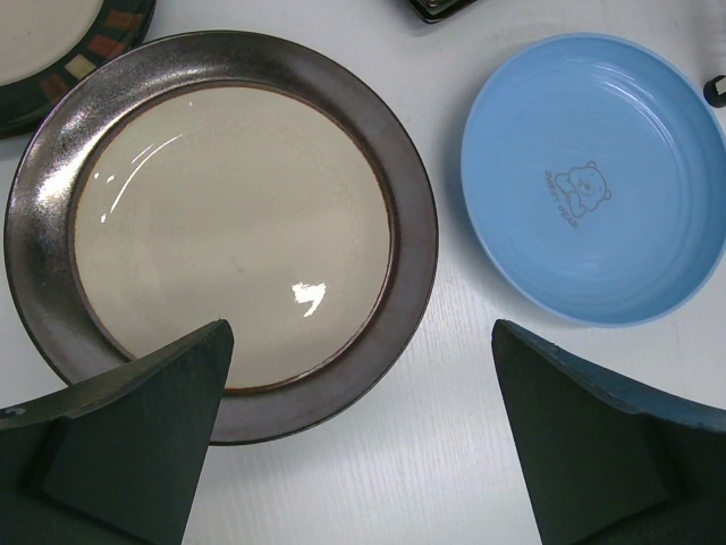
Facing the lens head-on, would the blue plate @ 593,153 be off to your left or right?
left
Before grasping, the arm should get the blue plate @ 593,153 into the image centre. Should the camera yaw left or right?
right
